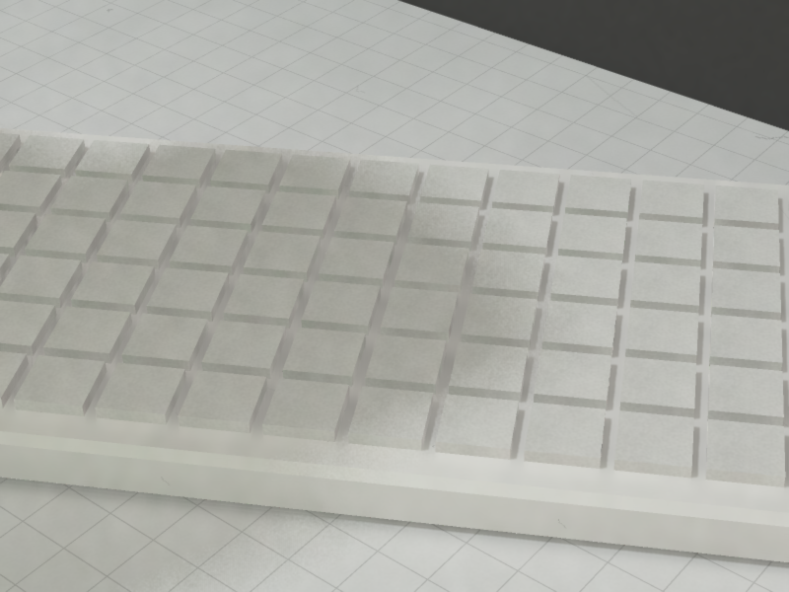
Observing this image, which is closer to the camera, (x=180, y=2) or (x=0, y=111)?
(x=0, y=111)

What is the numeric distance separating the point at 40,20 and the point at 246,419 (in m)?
0.248

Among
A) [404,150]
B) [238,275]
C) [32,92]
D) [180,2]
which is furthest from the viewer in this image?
[180,2]

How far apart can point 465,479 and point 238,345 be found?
67 mm

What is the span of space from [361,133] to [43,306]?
0.431ft

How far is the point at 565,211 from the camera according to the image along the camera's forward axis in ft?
1.358

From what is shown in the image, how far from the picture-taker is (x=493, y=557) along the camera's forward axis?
1.103 feet

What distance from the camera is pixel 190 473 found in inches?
13.62

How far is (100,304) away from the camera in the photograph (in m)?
0.385

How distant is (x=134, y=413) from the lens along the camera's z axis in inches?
13.85

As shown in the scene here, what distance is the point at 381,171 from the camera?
16.91 inches

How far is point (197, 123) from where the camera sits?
0.486 metres

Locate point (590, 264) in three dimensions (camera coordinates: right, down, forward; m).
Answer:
(0.048, -0.008, 0.392)

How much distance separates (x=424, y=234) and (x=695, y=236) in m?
0.068

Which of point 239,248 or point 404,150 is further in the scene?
point 404,150

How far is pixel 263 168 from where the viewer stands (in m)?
0.432

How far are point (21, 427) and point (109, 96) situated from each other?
17.5cm

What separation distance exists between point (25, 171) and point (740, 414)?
0.207 m

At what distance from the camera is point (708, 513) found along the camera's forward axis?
1.074 feet

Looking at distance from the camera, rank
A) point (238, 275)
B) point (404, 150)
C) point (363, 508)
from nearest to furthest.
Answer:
1. point (363, 508)
2. point (238, 275)
3. point (404, 150)

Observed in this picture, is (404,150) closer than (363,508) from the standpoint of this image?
No

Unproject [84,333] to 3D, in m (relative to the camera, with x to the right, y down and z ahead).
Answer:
(-0.073, 0.009, 0.374)

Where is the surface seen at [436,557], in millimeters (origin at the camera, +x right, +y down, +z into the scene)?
(9, 55, 337)
